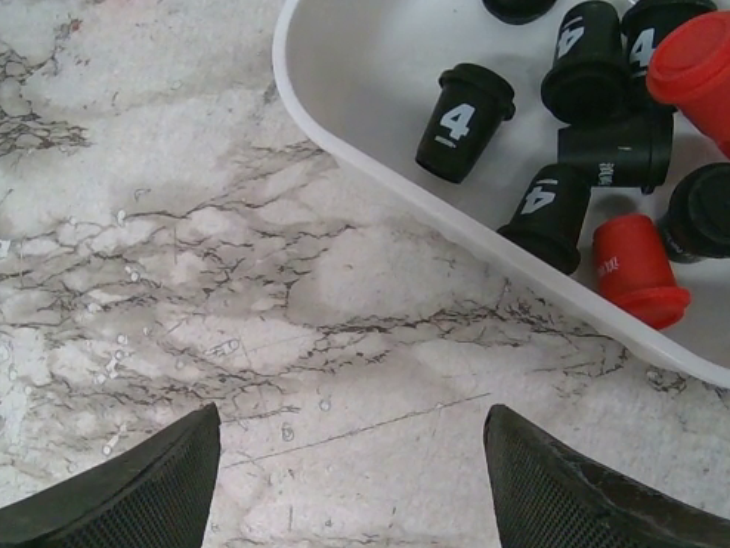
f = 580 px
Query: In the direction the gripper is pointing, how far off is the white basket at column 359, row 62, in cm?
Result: 20.3 cm
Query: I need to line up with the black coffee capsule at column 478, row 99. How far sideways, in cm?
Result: right by 5.5 cm
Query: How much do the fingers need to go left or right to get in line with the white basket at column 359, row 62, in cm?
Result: right by 0.5 cm
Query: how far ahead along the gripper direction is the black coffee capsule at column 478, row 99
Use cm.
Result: 15.6 cm
